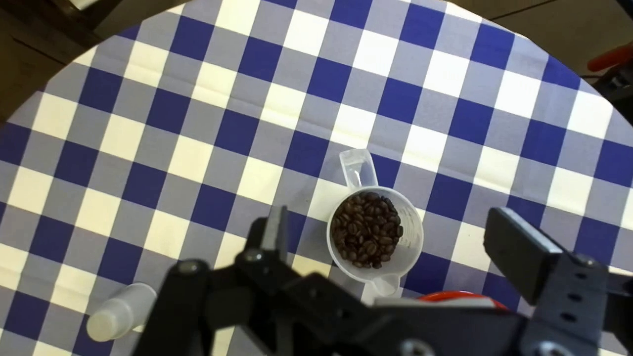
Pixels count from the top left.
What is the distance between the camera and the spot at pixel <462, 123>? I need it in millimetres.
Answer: Roughly 398 mm.
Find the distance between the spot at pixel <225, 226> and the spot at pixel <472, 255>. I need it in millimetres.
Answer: Just about 269 mm.
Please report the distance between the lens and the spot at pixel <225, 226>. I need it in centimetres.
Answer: 39.8 cm or so.
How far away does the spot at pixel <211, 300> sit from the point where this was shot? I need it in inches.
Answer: Maybe 4.1 in.
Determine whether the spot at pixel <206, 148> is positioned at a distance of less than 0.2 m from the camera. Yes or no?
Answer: No
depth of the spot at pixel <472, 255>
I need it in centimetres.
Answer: 38.9 cm from the camera.
